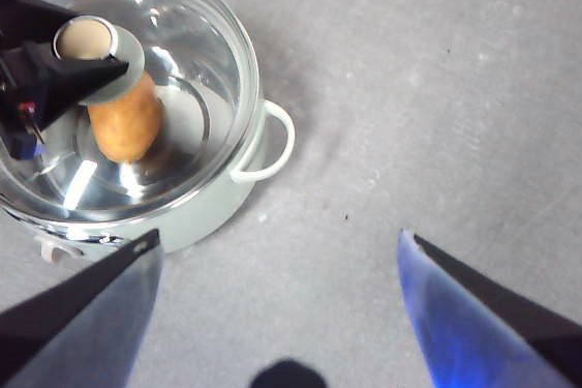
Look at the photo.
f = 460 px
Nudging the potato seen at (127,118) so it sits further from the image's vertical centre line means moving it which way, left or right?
left
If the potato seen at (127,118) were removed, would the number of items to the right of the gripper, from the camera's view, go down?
no
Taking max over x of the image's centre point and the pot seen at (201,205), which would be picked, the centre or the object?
the centre
